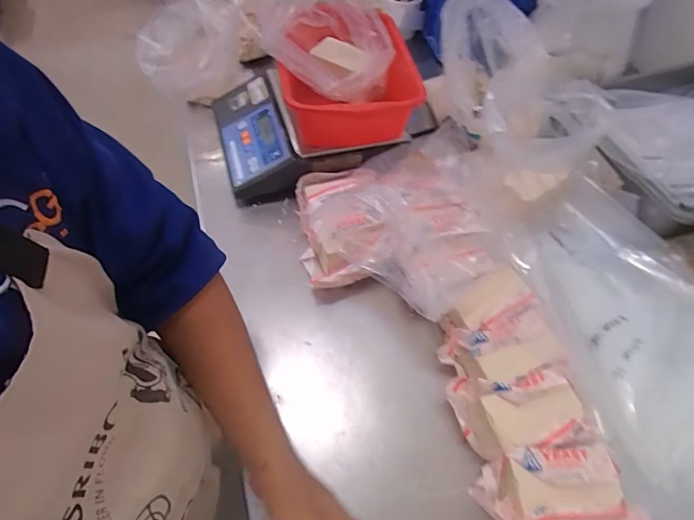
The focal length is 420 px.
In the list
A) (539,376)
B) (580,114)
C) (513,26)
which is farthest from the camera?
(513,26)

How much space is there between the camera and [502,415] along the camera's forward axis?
0.51 m

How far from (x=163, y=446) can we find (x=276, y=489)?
0.12 m

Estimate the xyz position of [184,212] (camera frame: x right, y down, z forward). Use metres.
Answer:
(-0.158, -0.047, 0.414)

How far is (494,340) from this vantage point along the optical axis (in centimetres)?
56.4

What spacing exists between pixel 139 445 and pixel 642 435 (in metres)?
0.63

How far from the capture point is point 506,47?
2.407 feet

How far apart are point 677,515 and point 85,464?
2.185 feet

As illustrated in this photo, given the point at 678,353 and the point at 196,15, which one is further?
the point at 196,15

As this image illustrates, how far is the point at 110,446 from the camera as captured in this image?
29.4 centimetres

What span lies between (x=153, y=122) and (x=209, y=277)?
0.61 metres

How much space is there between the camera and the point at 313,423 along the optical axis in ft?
1.84

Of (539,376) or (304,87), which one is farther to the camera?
(304,87)

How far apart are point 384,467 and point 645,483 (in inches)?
13.72

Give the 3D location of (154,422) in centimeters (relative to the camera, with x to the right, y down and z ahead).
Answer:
(-14.8, 12.5, 32.6)

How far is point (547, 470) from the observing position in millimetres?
474

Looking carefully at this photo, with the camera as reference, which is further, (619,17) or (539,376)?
(619,17)

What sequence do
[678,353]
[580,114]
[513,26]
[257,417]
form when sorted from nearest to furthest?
[257,417] < [678,353] < [580,114] < [513,26]

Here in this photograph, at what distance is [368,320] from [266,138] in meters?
0.37

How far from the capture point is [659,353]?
60.4 centimetres

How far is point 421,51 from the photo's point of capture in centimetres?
103.2

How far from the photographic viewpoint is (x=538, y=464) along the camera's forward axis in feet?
1.57

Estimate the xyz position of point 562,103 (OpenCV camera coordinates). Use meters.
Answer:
(0.337, -0.246, 0.664)
